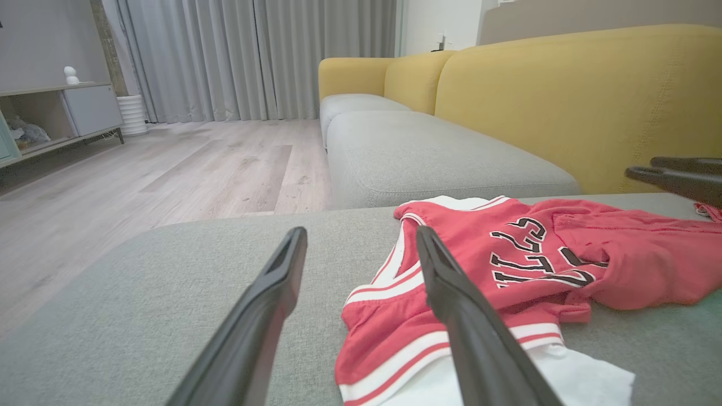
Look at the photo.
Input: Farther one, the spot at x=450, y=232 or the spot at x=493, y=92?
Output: The spot at x=493, y=92.
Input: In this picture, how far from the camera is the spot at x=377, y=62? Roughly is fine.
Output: 2.5 metres.
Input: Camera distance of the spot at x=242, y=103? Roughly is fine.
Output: 3.3 metres.
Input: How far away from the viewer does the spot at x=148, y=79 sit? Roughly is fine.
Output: 3.0 metres.
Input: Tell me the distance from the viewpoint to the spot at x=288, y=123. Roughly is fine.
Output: 3.2 metres.
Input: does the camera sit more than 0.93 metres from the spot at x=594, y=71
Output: No.
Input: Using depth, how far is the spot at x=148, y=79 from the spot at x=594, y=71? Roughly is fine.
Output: 4.0 metres.
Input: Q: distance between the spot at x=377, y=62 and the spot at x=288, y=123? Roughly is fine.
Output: 1.2 metres.
